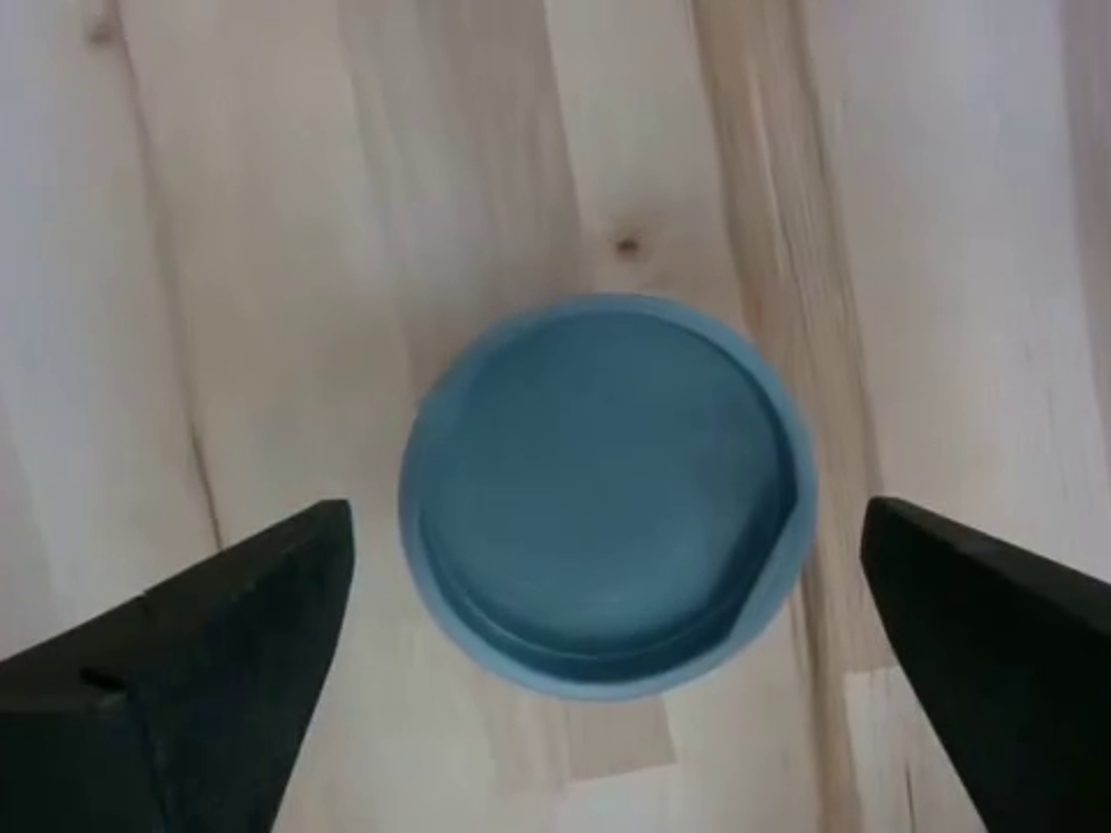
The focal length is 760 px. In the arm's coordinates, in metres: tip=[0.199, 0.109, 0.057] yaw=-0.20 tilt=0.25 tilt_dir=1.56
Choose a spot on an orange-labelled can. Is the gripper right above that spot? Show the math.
Orange-labelled can: pixel (607, 491)
Spot straight below the gripper: (624, 531)
Offset right in the image ≈ -0.002 m
Offset up in the image ≈ 0.006 m
Image right, in the arm's axes = (cos(yaw), sin(yaw)) = (cos(-0.20), sin(-0.20)) = (0.980, -0.199)
Image up, in the arm's axes = (-sin(yaw), cos(yaw)) = (0.199, 0.980)
Move = offset right × image right + offset up × image up = -0.002 × (0.980, -0.199) + 0.006 × (0.199, 0.980) = (-0.001, 0.006) m
Goal = tip + move = (0.199, 0.109) + (-0.001, 0.006) = (0.198, 0.115) m
Length of the move = √((-0.001)² + 0.006²) = 0.006 m
Lined up (within 0.02 m)? 0.006 < 0.02, so yes
